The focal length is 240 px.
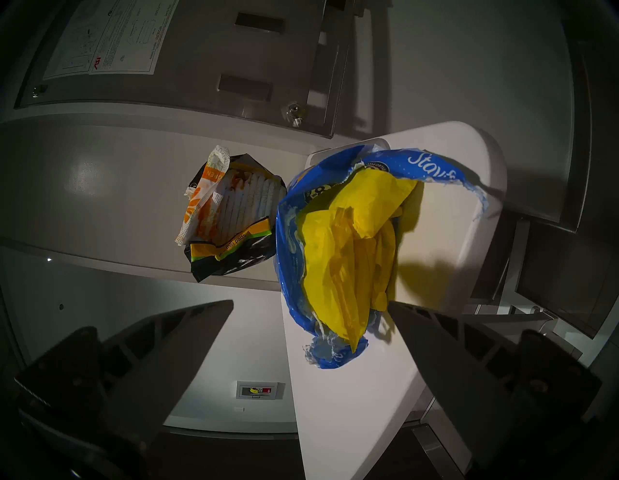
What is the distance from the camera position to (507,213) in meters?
0.91

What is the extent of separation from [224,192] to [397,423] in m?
0.28

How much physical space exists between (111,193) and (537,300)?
64.61 inches

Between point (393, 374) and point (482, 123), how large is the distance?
0.64m

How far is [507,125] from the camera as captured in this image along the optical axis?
20.56 inches

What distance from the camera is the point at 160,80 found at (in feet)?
1.08

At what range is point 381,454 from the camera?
0.18 metres

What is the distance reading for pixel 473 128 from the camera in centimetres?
12.7

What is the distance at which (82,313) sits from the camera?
76.72 inches

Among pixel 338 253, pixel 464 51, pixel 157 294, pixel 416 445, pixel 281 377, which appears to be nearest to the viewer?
pixel 338 253

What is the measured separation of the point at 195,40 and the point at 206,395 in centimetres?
369.2

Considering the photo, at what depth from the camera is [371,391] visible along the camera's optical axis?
0.631 ft

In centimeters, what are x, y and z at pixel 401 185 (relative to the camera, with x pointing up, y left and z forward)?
(3.8, -6.4, 15.8)

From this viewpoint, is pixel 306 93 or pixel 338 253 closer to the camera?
pixel 338 253

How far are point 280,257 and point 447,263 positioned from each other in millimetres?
115

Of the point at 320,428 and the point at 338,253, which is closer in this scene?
the point at 338,253

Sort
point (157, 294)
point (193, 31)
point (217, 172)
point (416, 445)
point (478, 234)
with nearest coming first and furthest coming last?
point (478, 234) < point (217, 172) < point (193, 31) < point (416, 445) < point (157, 294)

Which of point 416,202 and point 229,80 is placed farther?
point 229,80

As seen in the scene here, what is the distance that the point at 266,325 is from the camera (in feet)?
8.12

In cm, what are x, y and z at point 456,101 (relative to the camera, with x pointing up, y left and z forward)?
(32.5, -34.2, 48.4)

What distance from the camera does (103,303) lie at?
1.96 metres

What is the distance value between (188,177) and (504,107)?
91.4 cm

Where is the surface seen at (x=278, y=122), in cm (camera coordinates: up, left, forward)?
(19.8, 5.1, 38.0)
